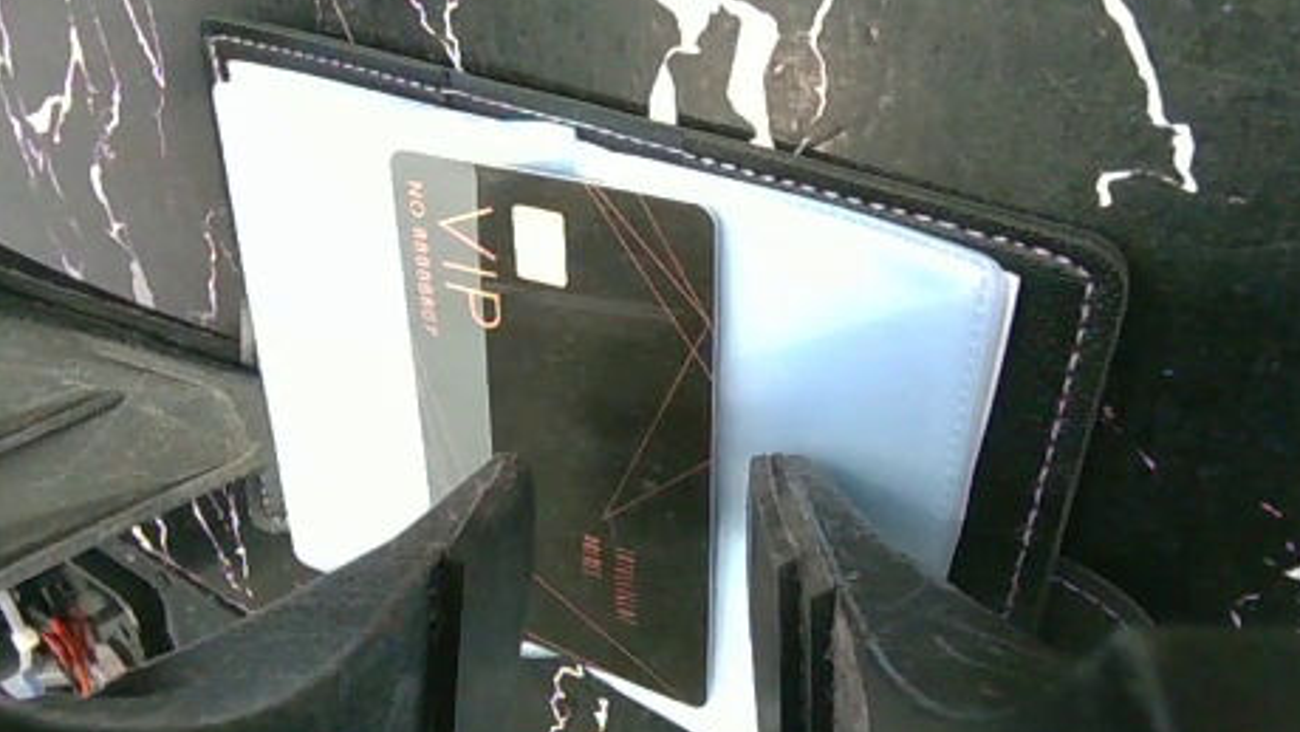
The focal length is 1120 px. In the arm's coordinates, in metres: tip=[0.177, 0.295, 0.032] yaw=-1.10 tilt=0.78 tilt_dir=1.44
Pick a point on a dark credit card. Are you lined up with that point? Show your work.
Dark credit card: at (586, 425)
Where the gripper would land, going straight down: (683, 446)
Offset right in the picture ≈ -0.017 m
Offset up in the picture ≈ -0.002 m
Picture right, in the arm's axes = (cos(yaw), sin(yaw)) = (cos(-1.10), sin(-1.10)) = (0.454, -0.891)
Picture up, in the arm's axes = (-sin(yaw), cos(yaw)) = (0.891, 0.454)
Move = offset right * picture right + offset up * picture up = -0.017 * (0.454, -0.891) + (-0.002) * (0.891, 0.454) = (-0.010, 0.014) m
Goal = tip + move = (0.177, 0.295) + (-0.010, 0.014) = (0.167, 0.309) m
Distance to move = sqrt((-0.010)^2 + 0.014^2) = 0.017 m
Lined up (within 0.02 m)? 0.017 < 0.02, so yes
